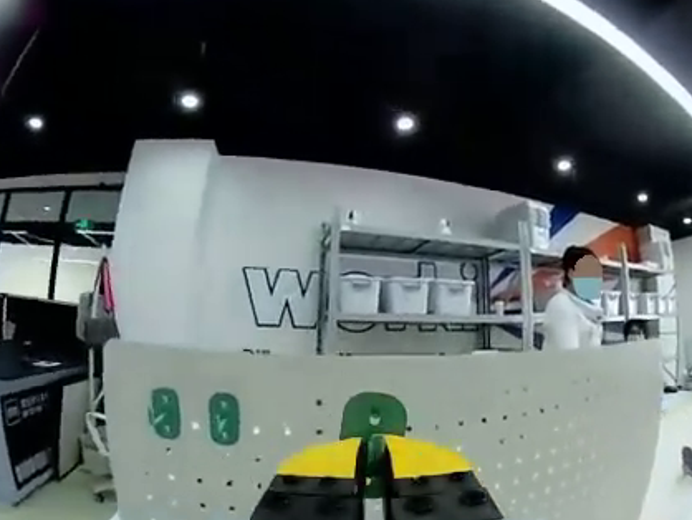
1. camera to the upright white perforated mounting plate @ column 489, row 433 distance pls
0.29 metres
2. camera to the hook assembly @ column 373, row 416 distance pls
0.12 metres
3. camera to the spot at column 68, row 290 distance pls
2.69 metres
